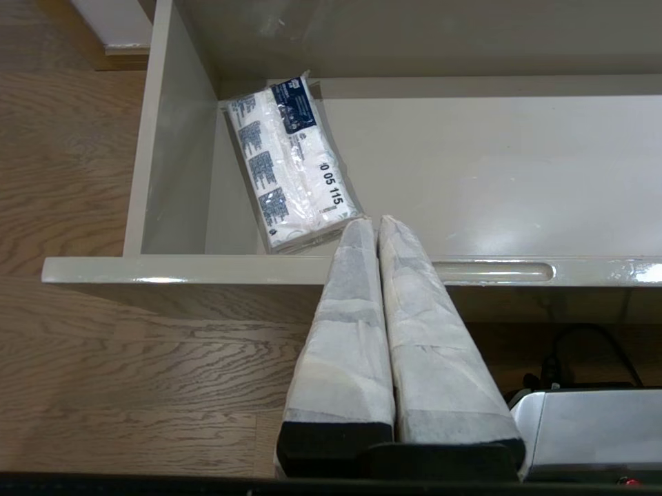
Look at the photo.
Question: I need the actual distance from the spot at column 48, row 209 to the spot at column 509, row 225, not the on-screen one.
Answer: Somewhere around 95.7 cm.

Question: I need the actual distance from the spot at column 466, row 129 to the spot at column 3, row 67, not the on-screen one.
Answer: Somewhere around 116.6 cm.

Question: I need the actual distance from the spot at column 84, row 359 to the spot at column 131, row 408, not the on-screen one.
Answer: Somewhere around 14.0 cm.

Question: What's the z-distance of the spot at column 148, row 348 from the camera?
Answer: Roughly 89.7 cm from the viewpoint.

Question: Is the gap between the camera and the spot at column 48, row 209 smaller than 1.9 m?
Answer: yes

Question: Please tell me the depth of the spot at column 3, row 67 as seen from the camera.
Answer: The camera is 112.4 cm from the spot at column 3, row 67.

